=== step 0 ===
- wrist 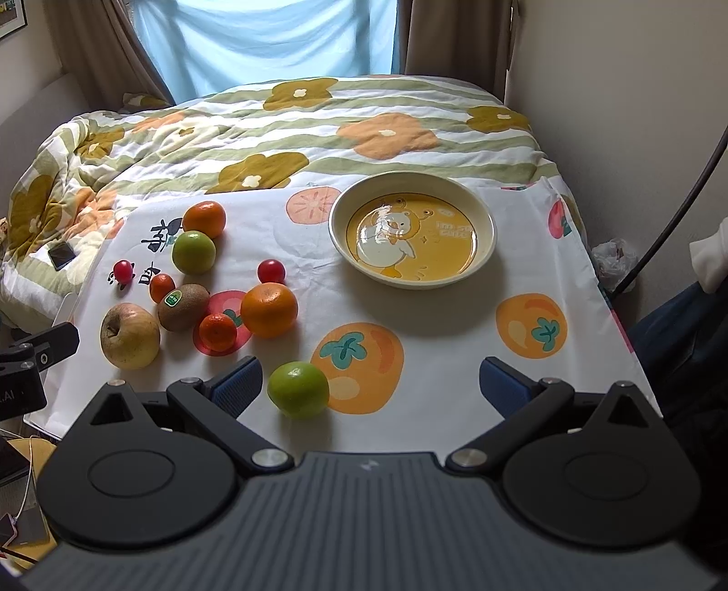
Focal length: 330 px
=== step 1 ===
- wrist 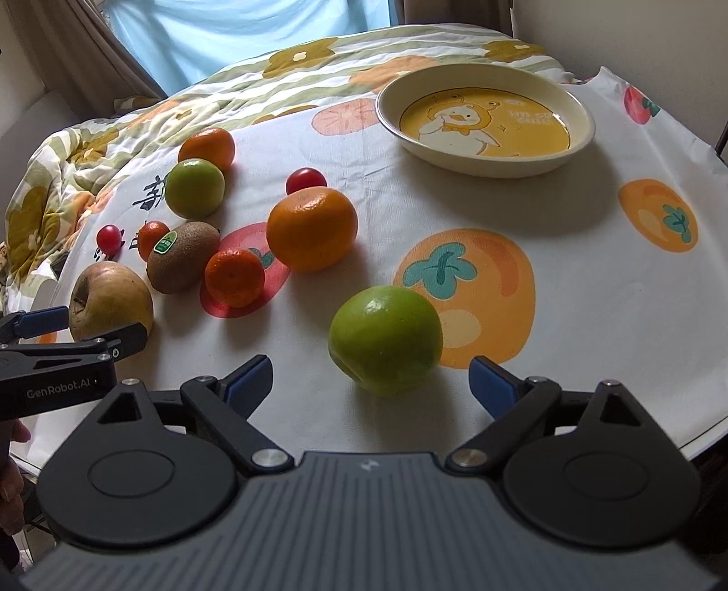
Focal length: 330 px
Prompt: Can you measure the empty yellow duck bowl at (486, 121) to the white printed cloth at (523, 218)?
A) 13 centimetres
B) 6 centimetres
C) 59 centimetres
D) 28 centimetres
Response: A) 13 centimetres

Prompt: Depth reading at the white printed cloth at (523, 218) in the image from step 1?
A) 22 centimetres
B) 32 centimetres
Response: A) 22 centimetres

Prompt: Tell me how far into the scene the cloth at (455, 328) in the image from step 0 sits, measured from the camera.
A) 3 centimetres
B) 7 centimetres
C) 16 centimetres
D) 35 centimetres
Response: D) 35 centimetres

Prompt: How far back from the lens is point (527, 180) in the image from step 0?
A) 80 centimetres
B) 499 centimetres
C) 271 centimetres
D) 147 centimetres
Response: A) 80 centimetres

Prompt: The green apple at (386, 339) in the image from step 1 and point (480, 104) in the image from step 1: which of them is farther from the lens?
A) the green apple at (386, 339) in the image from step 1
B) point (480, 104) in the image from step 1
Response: B) point (480, 104) in the image from step 1

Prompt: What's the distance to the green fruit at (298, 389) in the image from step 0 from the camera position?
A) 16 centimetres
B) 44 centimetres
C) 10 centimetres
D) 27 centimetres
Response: D) 27 centimetres

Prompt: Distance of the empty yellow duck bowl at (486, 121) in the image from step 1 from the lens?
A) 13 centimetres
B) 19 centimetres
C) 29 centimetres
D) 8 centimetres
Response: C) 29 centimetres

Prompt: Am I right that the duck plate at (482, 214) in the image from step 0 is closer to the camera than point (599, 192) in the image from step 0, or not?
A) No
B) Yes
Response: B) Yes

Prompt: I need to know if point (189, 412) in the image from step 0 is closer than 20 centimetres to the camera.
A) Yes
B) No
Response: A) Yes

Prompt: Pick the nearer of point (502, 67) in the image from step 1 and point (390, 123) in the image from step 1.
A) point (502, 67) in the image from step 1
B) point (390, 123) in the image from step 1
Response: B) point (390, 123) in the image from step 1

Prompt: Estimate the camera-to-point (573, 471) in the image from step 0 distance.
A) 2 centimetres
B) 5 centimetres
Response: B) 5 centimetres

